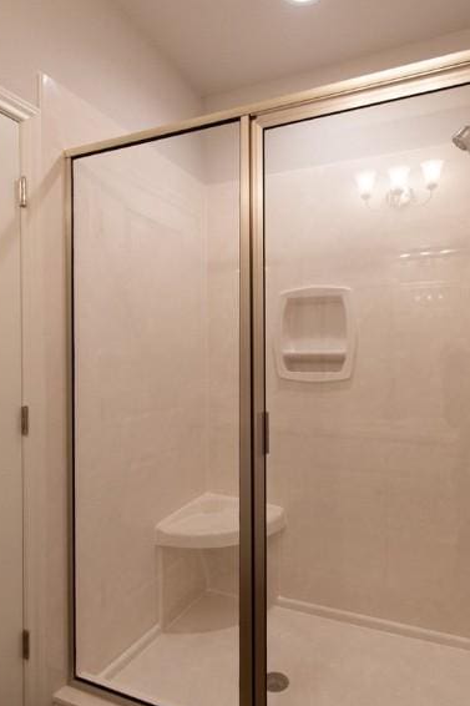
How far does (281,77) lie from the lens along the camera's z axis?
2732mm

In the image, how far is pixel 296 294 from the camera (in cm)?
214

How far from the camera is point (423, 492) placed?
6.97ft

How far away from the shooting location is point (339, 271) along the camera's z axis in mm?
2252

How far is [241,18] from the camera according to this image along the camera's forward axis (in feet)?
7.47

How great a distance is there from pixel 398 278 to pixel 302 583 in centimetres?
139

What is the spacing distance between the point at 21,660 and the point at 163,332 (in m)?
1.38

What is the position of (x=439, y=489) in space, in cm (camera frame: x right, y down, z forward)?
(88, 59, 209)

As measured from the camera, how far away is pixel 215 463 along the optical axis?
231 centimetres

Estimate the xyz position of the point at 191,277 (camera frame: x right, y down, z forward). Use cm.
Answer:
(-21, -35, 243)

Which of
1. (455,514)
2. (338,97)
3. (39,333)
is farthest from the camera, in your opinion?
(455,514)

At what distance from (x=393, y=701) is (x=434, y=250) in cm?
179

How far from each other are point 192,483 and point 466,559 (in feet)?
4.12

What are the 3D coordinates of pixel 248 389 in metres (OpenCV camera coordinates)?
(0.04, 0.12, 1.55)

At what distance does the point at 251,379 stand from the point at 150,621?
1293mm

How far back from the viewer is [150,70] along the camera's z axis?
2423 millimetres

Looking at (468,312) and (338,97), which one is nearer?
(338,97)

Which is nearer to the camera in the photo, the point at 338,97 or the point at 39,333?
the point at 338,97

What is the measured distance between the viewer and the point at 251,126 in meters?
1.58

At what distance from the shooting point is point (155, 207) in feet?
7.51

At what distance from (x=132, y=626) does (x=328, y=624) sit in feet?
2.82

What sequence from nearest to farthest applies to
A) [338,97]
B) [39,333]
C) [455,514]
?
[338,97] → [39,333] → [455,514]
